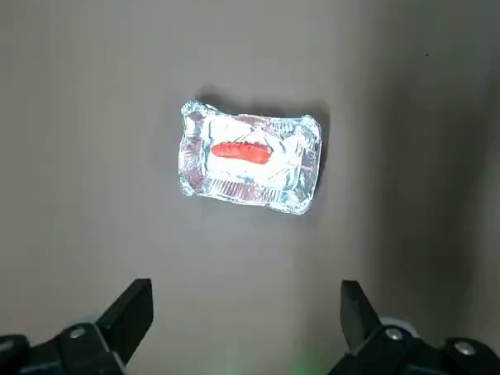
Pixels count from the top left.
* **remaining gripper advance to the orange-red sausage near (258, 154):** 38.2 cm
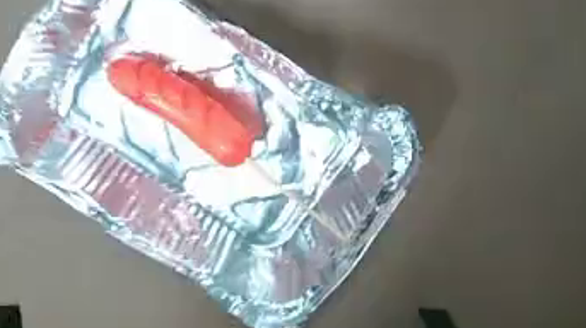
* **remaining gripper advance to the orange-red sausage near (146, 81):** 24.2 cm
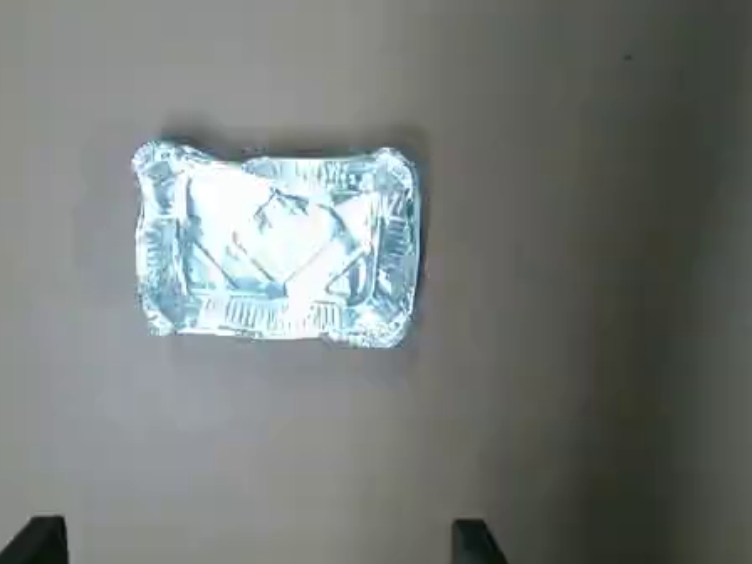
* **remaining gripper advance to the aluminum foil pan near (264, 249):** 40.2 cm
